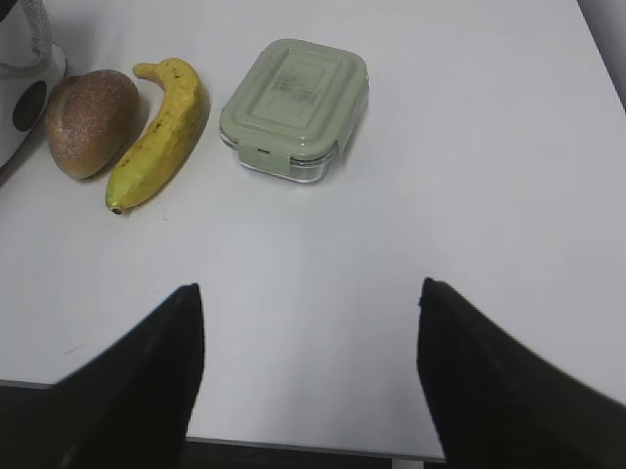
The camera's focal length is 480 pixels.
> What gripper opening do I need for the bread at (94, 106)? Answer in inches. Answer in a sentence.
The true width of the bread at (94, 106) is 3.9 inches.
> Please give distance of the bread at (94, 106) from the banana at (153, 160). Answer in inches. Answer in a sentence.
Between the bread at (94, 106) and the banana at (153, 160), the distance is 2.6 inches.
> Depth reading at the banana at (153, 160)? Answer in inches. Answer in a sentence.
The banana at (153, 160) is at a depth of 16.0 inches.
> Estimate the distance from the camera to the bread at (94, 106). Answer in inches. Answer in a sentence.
The camera's distance to the bread at (94, 106) comes out to 16.0 inches.
